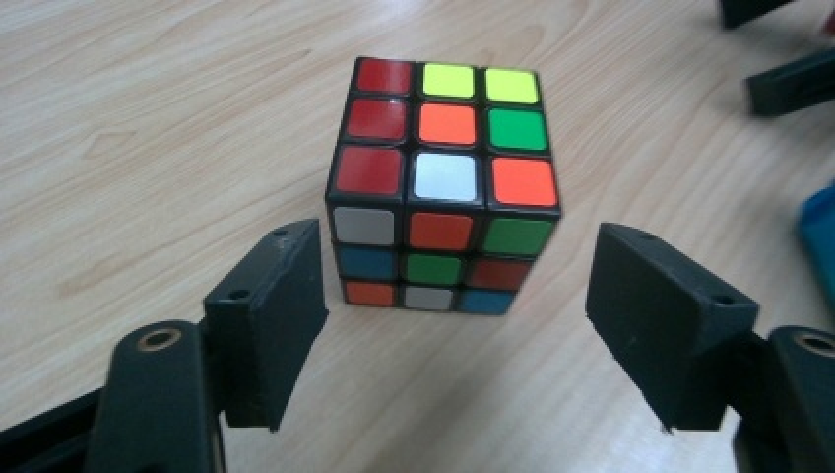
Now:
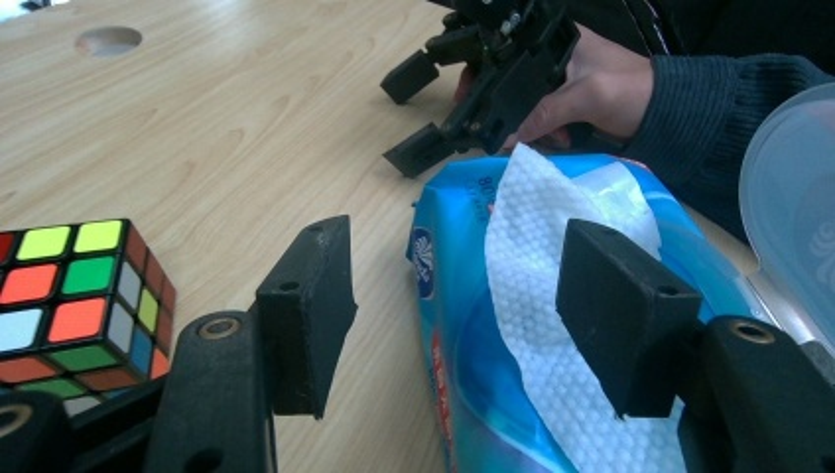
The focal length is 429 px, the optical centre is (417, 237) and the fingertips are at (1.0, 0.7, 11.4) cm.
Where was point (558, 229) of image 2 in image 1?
out of view
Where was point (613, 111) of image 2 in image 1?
out of view
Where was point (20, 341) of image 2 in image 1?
[462, 193]
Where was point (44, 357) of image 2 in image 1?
[483, 221]
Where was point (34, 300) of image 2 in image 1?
[461, 145]
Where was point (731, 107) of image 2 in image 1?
out of view
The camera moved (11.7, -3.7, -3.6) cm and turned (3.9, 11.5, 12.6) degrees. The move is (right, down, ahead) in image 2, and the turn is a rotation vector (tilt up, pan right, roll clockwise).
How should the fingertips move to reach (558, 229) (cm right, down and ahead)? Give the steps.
Same point in image 1: out of view, so can't triangulate
Depth by eye: about 15.5 cm
Right of the camera = (x - centre x) * depth / focal length = (558 - 417) * 15.5 / 429 = 5.1 cm
Down from the camera = (y - centre y) * depth / focal length = (229 - 237) * 15.5 / 429 = -0.3 cm
Offset = (right, down, depth) - fingertips = (5.1, -0.3, 15.5) - (1.0, 0.7, 11.4) = (4.1, -1.0, 4.1) cm
Between the fingers? no
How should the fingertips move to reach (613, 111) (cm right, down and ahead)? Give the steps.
Same point in image 1: out of view, so can't triangulate
Depth by eye: about 25.0 cm
Right of the camera = (x - centre x) * depth / focal length = (613 - 417) * 25.0 / 429 = 11.4 cm
Down from the camera = (y - centre y) * depth / focal length = (111 - 237) * 25.0 / 429 = -7.3 cm
Offset = (right, down, depth) - fingertips = (11.4, -7.3, 25.0) - (1.0, 0.7, 11.4) = (10.4, -8.0, 13.6) cm
Between the fingers? no
